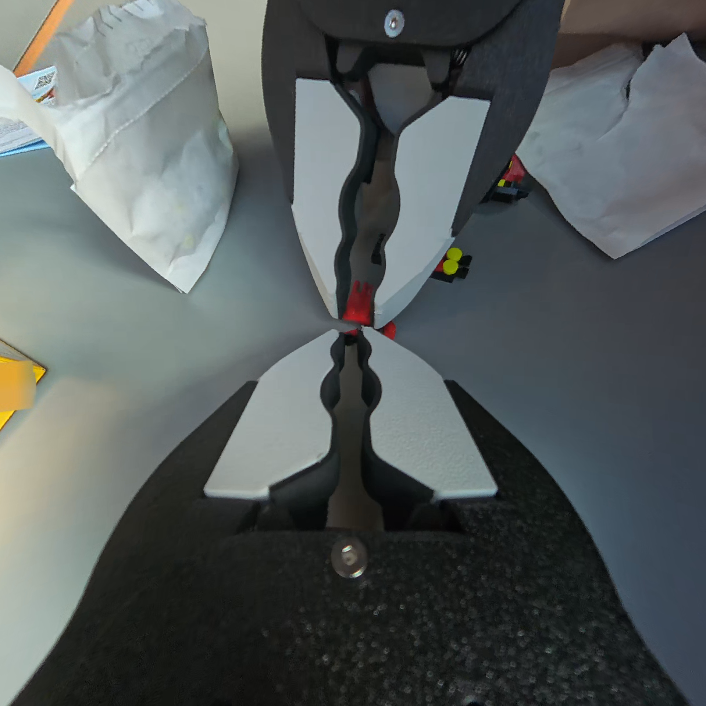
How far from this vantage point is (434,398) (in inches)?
3.47

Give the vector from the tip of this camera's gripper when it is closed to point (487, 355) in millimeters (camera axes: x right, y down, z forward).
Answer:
(69, 10, 7)

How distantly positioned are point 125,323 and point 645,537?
27.8 cm

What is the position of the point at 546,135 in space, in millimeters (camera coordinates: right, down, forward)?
(119, -134, 182)

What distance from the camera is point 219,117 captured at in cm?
16.9

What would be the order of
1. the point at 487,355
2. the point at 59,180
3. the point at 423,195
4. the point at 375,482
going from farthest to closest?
the point at 59,180 → the point at 487,355 → the point at 423,195 → the point at 375,482

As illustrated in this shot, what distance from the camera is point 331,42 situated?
0.328ft

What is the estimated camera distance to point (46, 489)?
0.150 metres

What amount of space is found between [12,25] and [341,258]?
49.7 cm

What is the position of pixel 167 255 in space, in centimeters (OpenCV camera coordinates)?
(-10.1, -5.3, 16.2)

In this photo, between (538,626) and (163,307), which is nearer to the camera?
(538,626)

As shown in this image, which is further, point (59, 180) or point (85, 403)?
point (59, 180)

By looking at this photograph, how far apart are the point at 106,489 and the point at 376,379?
0.152 metres

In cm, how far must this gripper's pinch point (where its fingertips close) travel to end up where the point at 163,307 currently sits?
12.2

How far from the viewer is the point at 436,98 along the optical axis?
99 mm

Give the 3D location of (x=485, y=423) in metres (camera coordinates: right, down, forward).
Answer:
(0.036, 0.019, 0.080)

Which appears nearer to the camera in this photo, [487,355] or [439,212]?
[439,212]

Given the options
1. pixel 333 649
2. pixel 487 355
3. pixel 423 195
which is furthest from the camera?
pixel 487 355

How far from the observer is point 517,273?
165 mm

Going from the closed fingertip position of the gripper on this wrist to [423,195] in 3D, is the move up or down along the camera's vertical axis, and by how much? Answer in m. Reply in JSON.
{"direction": "up", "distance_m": 0.049}

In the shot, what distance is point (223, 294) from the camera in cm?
17.9

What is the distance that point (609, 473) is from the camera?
129mm

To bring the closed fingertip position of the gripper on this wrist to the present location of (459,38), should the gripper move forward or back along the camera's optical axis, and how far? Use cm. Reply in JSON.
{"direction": "back", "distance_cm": 6.0}

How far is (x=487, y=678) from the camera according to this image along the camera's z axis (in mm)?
38

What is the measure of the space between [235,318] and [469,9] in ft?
0.507

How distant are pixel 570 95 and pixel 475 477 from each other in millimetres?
252

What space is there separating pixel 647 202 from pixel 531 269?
0.246ft
